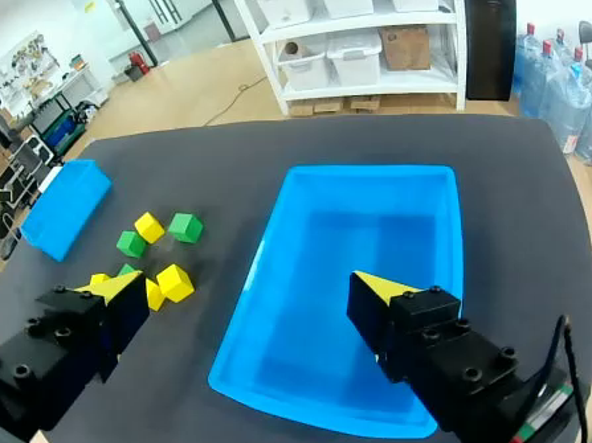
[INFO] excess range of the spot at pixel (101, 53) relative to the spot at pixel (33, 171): 137.0 cm
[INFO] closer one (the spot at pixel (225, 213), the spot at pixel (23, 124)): the spot at pixel (225, 213)
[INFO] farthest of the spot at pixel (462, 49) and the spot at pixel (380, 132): the spot at pixel (462, 49)
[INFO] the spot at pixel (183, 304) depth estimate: 31.7 cm
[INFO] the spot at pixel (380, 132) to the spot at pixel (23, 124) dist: 428.3 cm
